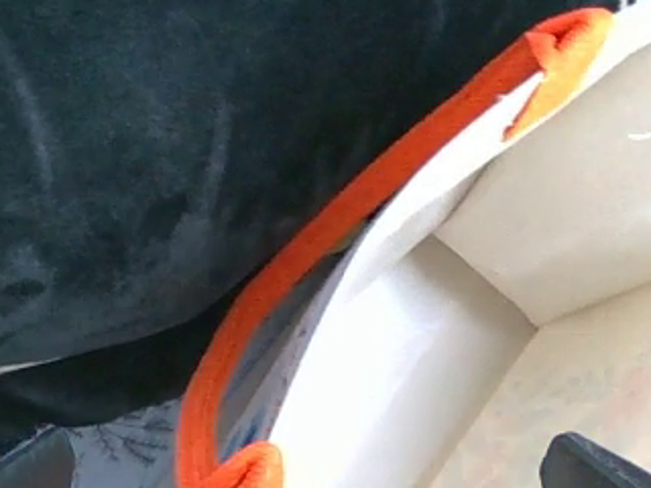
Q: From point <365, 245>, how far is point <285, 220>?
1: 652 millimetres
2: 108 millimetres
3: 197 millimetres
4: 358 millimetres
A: 2
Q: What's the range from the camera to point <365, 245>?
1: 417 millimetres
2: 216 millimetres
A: 2
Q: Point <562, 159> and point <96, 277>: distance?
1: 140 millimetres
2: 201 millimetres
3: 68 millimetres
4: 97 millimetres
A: 2
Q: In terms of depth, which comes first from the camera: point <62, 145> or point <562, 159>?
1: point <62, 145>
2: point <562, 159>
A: 1
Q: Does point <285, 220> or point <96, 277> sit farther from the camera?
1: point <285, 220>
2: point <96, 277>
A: 1
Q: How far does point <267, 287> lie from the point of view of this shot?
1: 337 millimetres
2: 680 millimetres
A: 1
